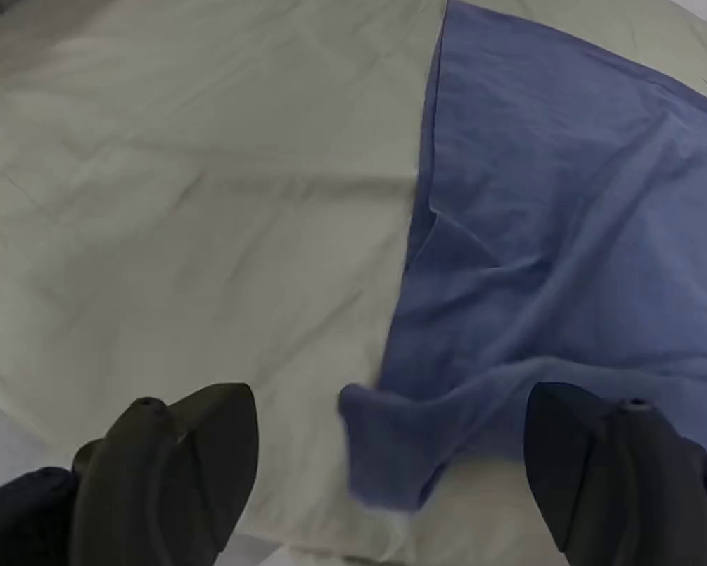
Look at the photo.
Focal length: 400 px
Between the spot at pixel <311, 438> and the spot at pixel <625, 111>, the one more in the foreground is the spot at pixel <311, 438>.
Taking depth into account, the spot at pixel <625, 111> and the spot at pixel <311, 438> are 38.2 cm apart.
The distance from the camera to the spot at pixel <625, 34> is 41.0 cm.
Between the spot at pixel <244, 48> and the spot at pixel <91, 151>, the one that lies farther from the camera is the spot at pixel <244, 48>.
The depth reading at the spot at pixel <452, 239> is 21.0 cm.
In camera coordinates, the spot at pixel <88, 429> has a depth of 14.5 cm.
